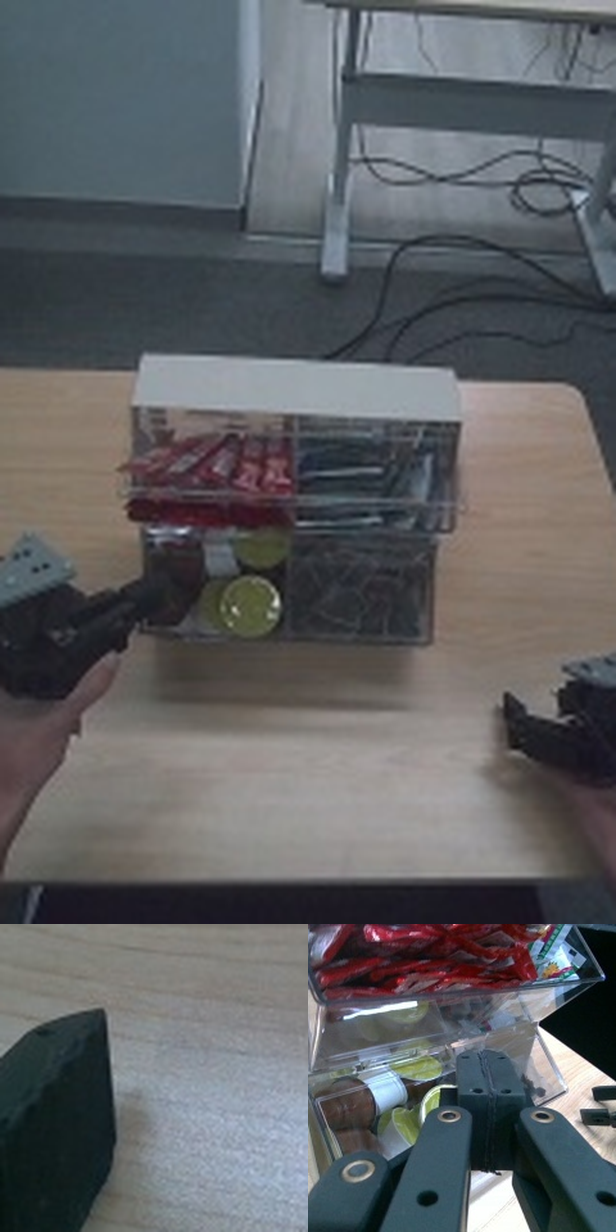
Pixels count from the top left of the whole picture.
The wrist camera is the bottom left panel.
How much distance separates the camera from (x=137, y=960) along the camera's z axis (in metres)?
0.125

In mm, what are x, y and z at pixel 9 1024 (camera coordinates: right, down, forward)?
(-26, -10, 124)

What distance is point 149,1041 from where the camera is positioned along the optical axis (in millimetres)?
117

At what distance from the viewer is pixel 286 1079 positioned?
110mm

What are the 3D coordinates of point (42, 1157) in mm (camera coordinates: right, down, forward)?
(-11, 8, 72)

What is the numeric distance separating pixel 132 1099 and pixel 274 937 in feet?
0.138

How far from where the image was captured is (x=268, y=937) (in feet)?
0.399

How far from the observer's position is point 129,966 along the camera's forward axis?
12.5cm

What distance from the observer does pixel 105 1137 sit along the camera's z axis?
93 mm

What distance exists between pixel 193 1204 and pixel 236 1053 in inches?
1.07

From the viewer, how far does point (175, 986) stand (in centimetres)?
12.1

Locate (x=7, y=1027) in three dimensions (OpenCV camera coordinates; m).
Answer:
(-0.026, -0.010, 0.123)

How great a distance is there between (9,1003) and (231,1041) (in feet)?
0.140

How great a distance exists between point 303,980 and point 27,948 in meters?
0.055

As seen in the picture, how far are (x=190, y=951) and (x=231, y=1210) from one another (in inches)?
1.99

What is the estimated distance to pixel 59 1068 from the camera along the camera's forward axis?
7.6cm

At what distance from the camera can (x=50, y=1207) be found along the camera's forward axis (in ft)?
0.244
